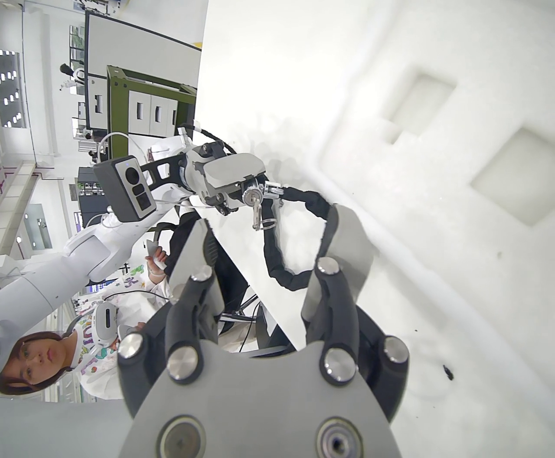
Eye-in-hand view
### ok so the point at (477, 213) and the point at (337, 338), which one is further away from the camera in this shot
the point at (477, 213)

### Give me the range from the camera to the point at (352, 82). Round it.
roughly 19 cm

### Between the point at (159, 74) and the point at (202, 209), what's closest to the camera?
the point at (202, 209)

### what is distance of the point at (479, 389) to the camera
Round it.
roughly 16 cm

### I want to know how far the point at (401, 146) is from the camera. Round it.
roughly 17 cm

